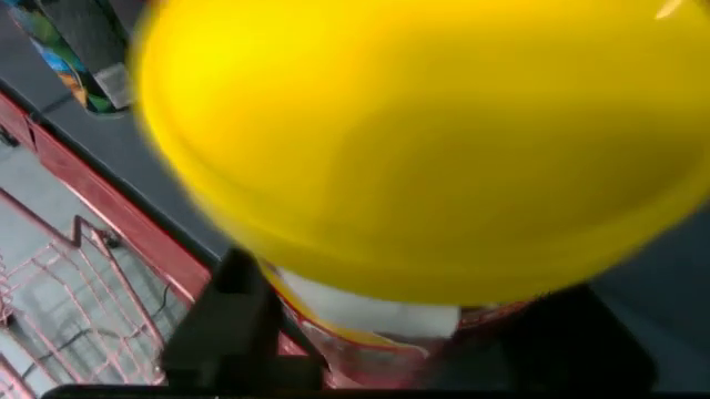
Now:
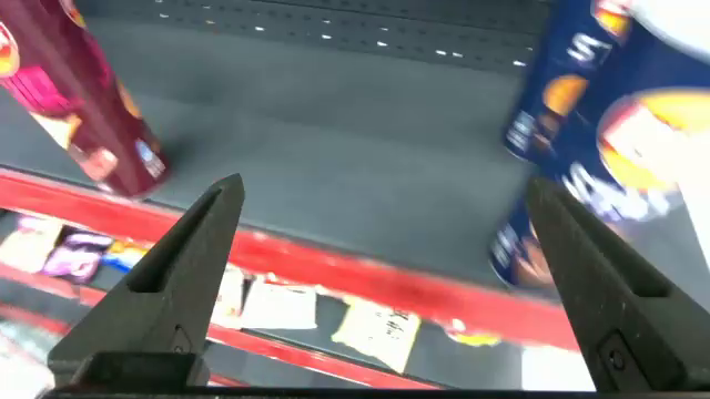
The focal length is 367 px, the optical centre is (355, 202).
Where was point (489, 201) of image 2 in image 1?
out of view
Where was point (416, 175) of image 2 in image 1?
out of view
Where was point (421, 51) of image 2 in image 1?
out of view
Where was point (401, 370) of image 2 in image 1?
out of view
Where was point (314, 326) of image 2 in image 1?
out of view
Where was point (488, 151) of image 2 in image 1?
out of view
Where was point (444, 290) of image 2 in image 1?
out of view
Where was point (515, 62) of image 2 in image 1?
out of view
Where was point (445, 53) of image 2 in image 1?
out of view
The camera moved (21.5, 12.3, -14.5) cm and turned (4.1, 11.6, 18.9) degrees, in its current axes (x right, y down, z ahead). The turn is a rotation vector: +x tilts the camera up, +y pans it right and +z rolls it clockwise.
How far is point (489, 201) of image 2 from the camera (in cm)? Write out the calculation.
Match in image 1: out of view, so can't triangulate
Depth by eye ≈ 32.4 cm
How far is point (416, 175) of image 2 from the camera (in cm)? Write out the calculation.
Match in image 1: out of view, so can't triangulate
Depth by eye ≈ 34.3 cm
